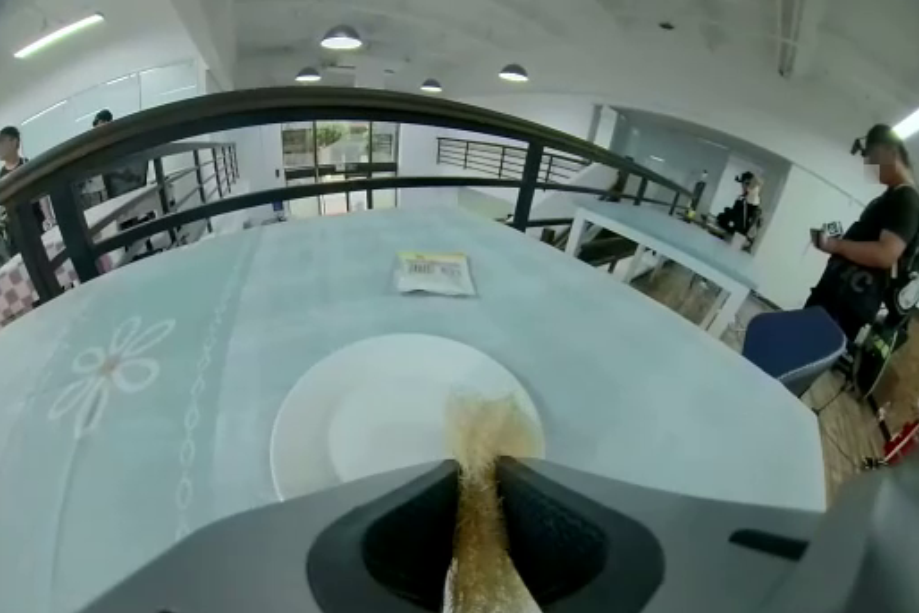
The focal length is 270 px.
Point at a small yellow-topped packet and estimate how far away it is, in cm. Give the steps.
Pixel: (437, 270)
Opposite edges: (394, 271), (471, 276)
Size in pixels = sqrt((471 - 394)^2 + (276 - 271)^2) = 77 px
Physical size ≈ 8.9 cm
Distance = focal length * physical size / size in pixels = 270 * 8.9 / 77 = 31.2 cm
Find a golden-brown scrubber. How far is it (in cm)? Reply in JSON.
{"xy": [487, 499], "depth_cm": 9.5}
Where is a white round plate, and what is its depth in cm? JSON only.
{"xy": [379, 419], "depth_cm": 15.2}
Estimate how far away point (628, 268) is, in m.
2.008
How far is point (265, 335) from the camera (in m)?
0.192
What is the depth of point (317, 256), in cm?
31.4
